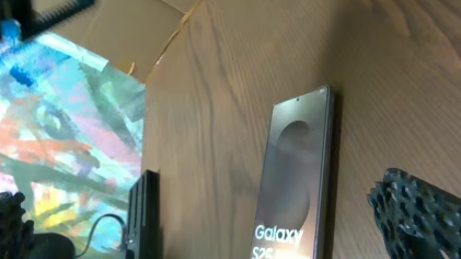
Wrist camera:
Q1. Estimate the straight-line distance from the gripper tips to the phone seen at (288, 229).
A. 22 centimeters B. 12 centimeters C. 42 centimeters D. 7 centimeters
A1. A

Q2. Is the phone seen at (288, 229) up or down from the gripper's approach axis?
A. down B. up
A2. A

